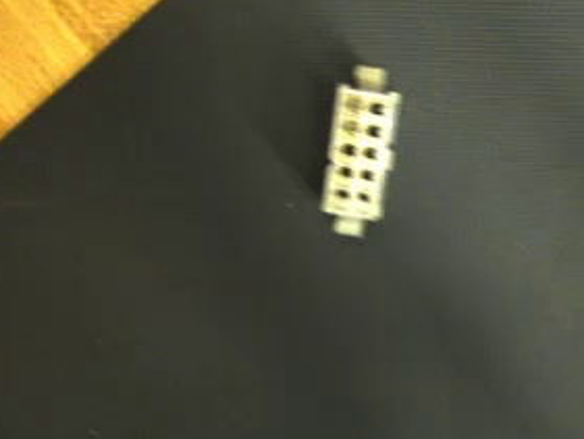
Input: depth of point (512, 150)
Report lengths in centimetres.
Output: 27.6
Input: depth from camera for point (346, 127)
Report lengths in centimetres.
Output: 27.8
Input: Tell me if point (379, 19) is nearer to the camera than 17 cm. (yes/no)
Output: No.
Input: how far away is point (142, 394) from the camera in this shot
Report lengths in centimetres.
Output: 28.8
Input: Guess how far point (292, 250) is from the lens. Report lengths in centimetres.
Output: 28.2
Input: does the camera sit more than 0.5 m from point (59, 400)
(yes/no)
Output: No.
